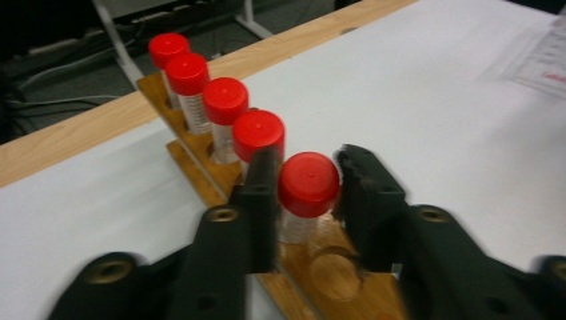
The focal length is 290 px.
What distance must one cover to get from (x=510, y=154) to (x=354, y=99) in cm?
16.1

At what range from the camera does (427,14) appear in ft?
1.555

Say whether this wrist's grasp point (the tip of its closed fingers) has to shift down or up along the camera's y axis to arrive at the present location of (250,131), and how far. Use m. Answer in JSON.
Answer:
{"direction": "up", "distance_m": 0.017}

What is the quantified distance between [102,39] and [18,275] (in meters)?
1.919

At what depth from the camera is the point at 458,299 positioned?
47mm

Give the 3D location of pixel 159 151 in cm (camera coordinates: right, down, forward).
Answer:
(-12.3, -0.9, 28.8)

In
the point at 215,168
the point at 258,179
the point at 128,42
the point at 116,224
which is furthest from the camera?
the point at 128,42

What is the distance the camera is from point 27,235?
0.232 meters

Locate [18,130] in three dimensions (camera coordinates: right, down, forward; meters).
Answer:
(-1.134, -0.131, 1.232)

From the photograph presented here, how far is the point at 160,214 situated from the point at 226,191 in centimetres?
12.5

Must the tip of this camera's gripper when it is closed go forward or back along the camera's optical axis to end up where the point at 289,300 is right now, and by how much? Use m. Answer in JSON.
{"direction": "forward", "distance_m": 0.066}

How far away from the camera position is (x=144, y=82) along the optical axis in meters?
0.216

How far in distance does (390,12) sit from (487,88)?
263mm

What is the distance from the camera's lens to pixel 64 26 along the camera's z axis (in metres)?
1.630

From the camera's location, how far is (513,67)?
0.370m

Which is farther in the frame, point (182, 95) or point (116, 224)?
point (116, 224)

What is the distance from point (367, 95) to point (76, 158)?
0.317m

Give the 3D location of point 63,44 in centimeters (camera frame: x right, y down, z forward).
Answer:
(-128.5, -67.9, 168.3)

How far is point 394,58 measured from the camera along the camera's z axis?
389 mm

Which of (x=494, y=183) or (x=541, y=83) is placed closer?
(x=494, y=183)

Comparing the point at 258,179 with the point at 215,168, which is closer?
the point at 258,179

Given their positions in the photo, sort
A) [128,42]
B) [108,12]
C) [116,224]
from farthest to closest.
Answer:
1. [128,42]
2. [108,12]
3. [116,224]

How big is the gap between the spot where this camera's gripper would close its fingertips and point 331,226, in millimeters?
31

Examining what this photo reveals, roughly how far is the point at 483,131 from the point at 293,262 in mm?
277

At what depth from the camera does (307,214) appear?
0.301 ft

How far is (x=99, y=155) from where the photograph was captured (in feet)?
0.943

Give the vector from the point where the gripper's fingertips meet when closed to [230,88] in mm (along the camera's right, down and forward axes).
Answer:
(-33, -40, 16)
